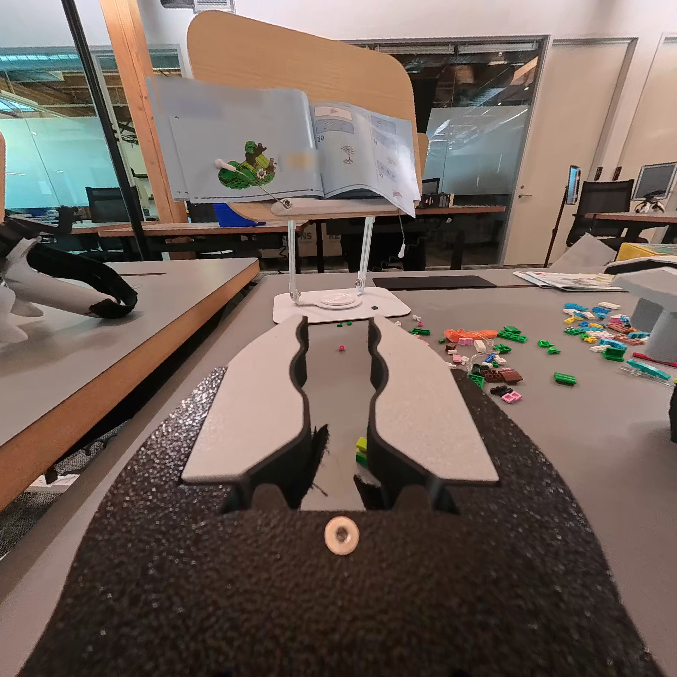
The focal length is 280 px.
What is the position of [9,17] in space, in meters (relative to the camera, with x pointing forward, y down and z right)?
(2.842, -3.215, -3.289)

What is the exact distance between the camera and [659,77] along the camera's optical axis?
3.211 meters

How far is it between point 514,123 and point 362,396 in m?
4.610

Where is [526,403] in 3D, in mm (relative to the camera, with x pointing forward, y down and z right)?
(255, 59, 169)

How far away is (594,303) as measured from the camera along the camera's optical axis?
19.44 inches

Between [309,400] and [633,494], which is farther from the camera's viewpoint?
[309,400]

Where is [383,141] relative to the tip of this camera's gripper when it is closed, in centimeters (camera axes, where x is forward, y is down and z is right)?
(29.7, -29.6, 6.9)

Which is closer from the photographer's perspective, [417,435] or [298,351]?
[417,435]

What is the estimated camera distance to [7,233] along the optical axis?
0.823 feet

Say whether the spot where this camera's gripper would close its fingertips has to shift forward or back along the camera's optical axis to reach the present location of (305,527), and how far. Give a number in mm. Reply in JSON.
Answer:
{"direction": "back", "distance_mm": 93}

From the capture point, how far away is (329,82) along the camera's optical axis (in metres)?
0.402

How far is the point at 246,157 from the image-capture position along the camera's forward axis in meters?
0.357

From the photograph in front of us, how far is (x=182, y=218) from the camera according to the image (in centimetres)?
250.2

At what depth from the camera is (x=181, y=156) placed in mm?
332

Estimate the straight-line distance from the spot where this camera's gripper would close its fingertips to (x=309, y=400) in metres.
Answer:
0.142

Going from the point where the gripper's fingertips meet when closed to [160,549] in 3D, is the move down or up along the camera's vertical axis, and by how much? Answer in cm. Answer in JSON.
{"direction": "down", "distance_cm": 4.7}

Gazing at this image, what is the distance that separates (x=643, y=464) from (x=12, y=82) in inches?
231.77

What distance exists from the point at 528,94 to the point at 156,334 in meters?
4.781

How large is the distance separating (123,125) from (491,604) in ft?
16.480

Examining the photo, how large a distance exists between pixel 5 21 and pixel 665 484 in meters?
5.522

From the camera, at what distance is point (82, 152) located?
3.506 metres

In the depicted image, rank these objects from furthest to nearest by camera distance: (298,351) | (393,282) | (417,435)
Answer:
(393,282)
(298,351)
(417,435)

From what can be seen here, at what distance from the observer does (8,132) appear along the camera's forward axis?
11.100ft

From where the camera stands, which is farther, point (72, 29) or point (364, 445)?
point (72, 29)

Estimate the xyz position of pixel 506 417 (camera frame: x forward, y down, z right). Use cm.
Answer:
(7.7, 2.1, 4.6)

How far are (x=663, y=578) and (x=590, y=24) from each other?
508.3cm

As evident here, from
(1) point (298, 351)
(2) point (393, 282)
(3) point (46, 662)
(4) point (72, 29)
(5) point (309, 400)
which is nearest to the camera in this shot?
(3) point (46, 662)
